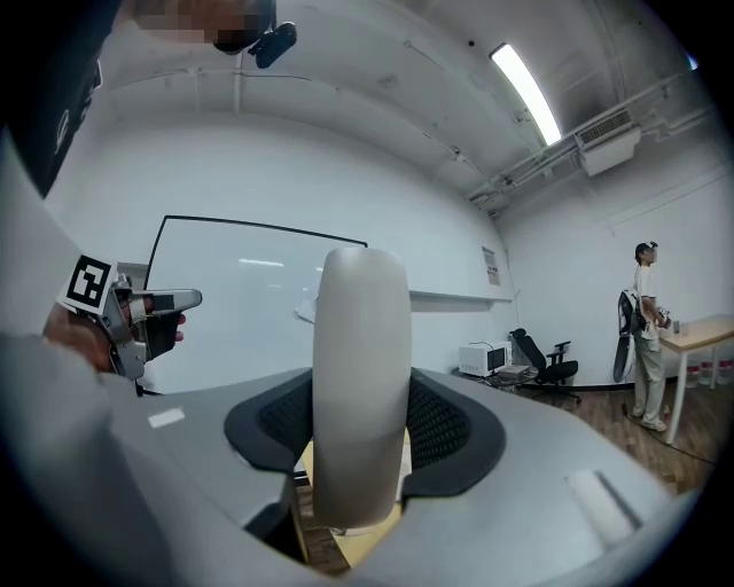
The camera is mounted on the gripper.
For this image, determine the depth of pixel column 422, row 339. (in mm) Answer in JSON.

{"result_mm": 1526}

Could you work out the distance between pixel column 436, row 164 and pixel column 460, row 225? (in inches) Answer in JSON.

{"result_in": 33.8}

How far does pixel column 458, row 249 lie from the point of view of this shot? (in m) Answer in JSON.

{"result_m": 1.835}

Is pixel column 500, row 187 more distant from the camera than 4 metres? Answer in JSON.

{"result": false}

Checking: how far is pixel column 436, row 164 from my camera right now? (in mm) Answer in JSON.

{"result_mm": 1876}

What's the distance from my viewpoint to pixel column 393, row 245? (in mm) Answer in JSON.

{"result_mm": 1397}

